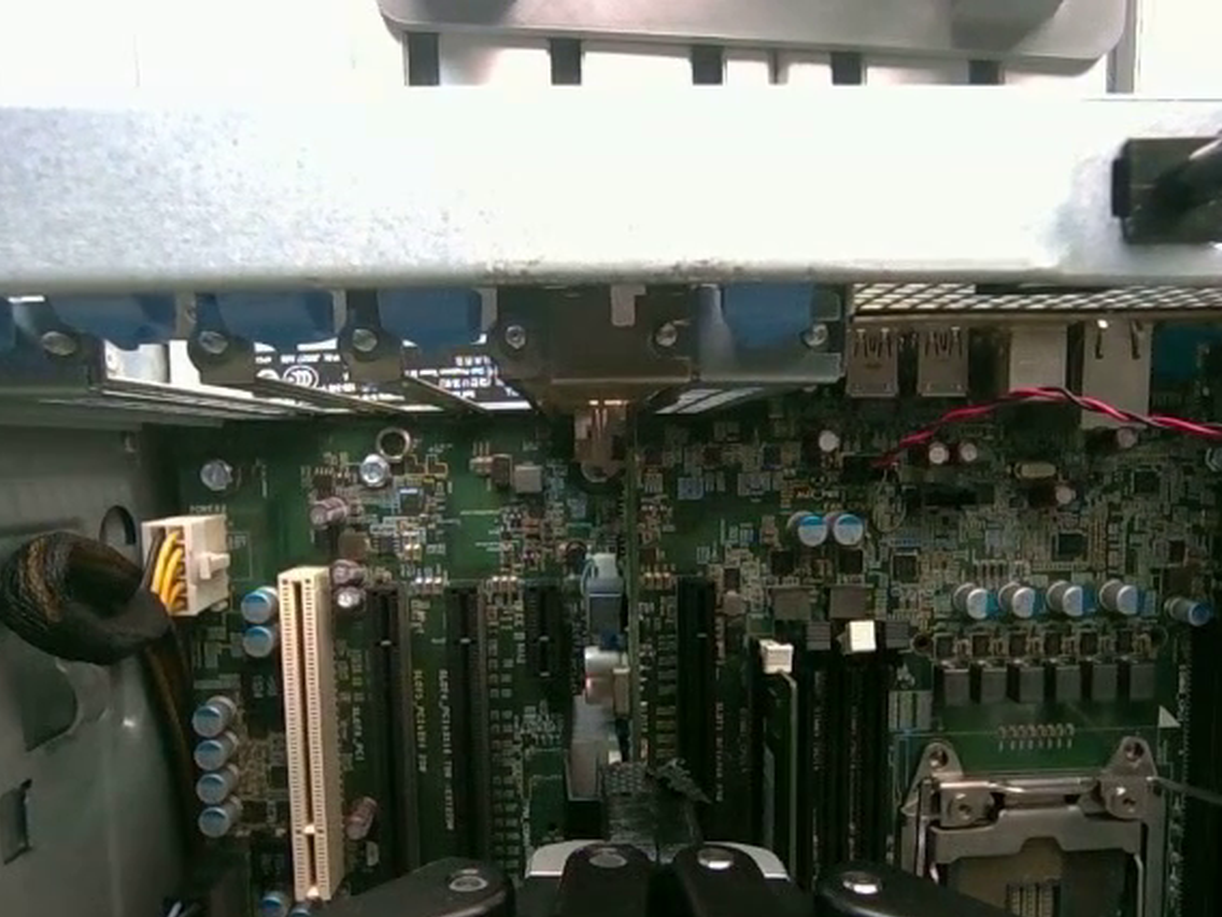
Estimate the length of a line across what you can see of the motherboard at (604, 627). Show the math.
True size ≈ 26.6 cm
Opposite edges: (219, 609), (1190, 655)
Size in pixels = √((1190 − 219)² + (655 − 609)²) = 972 px
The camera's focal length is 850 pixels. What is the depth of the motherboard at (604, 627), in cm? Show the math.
Distance = focal length × true size ÷ size in pixels = 850 × 26.6 ÷ 972 = 23.3 cm
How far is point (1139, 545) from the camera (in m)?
0.23
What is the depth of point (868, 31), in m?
0.23
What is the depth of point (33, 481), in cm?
17.4
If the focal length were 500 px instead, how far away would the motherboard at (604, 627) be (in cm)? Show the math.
Distance = focal length × true size ÷ size in pixels = 500 × 26.6 ÷ 972 = 13.7 cm
